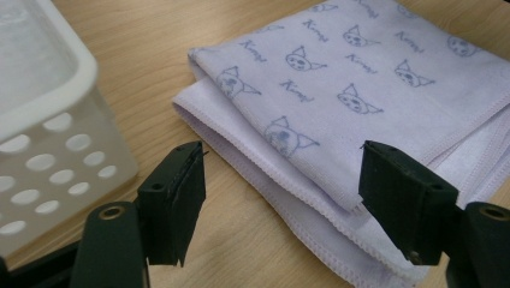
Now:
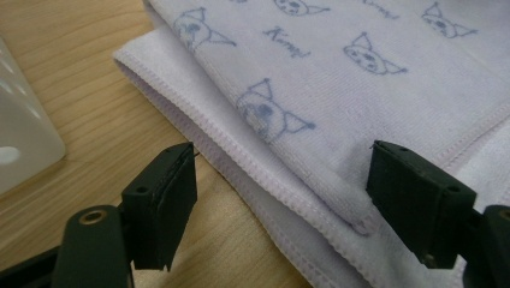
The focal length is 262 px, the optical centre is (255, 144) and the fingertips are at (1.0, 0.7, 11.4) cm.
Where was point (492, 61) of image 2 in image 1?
[445, 104]
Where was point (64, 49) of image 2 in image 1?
[128, 94]
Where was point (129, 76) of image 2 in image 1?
[181, 114]
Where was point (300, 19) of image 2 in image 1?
[305, 74]
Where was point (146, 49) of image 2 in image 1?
[194, 95]
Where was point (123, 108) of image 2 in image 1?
[175, 138]
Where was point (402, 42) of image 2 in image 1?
[380, 89]
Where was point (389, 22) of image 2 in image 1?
[370, 75]
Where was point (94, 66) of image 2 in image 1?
[151, 106]
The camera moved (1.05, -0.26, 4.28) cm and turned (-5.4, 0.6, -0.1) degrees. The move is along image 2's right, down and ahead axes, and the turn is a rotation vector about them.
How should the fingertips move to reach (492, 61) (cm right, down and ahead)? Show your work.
Match in image 1: (445, 104)
Lens distortion: small
Without the rotation = (445, 104) rotated by (5.4, -0.6, 0.1) degrees = (444, 79)
Shift in x = 444 - 492 = -48 px
Pixels from centre = 444 - 255 = 189 px
Depth = (focal length * move right - pixels from centre * move ahead) / shift = (262 * 1.05 - 189 * 4.28) / (-48) = (275.1 - 808.92) / (-48) = -533.82 / (-48) = 11.1 cm
Right of the camera: about 10.2 cm
Down from the camera: about -3.5 cm
From the fingertips = (right, down, depth) - fingertips = (10.2, -3.5, 11.1) - (1.0, 0.7, 11.4) = (9.2, -4.2, -0.3) cm
Between the fingers? no
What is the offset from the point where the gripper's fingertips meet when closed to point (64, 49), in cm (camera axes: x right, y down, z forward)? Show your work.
Match in image 1: (128, 94)
Lens distortion: small
Without the rotation = (128, 94) rotated by (5.4, -0.6, 0.1) degrees = (122, 67)
Shift in x = 122 - 64 = 58 px
Pixels from centre = 122 - 255 = -133 px
Depth = (focal length * move right - pixels from centre * move ahead) / shift = (262 * 1.05 - (-133) * 4.28) / 58 = (275.1 - (-569.24)) / 58 = 844.34 / 58 = 14.6 cm
Right of the camera: about -10.8 cm
Down from the camera: about -5.3 cm
From the fingertips = (right, down, depth) - fingertips = (-10.8, -5.3, 14.6) - (1.0, 0.7, 11.4) = (-11.8, -6.0, 3.2) cm
Between the fingers? no
